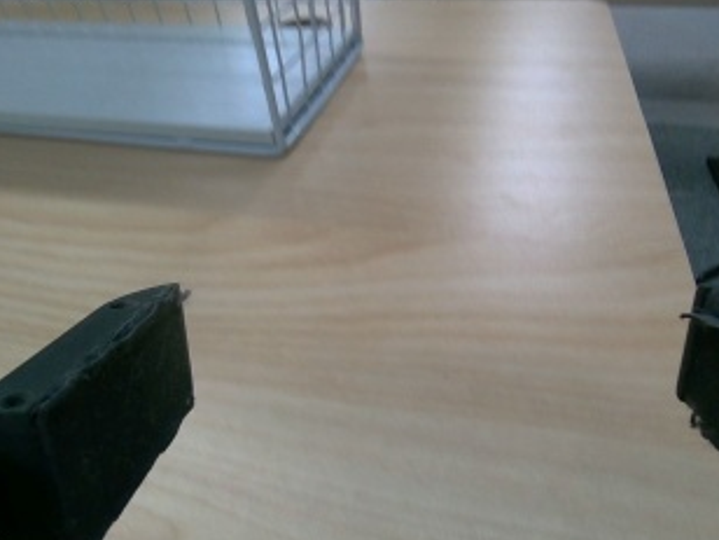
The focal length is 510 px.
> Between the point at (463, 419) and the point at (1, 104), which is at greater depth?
point at (1, 104)
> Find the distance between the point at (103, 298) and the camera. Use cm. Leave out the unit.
20.7
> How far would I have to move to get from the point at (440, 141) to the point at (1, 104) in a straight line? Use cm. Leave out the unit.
26.8
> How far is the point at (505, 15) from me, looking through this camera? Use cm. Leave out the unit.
40.4
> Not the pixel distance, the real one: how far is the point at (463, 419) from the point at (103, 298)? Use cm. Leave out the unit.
14.7
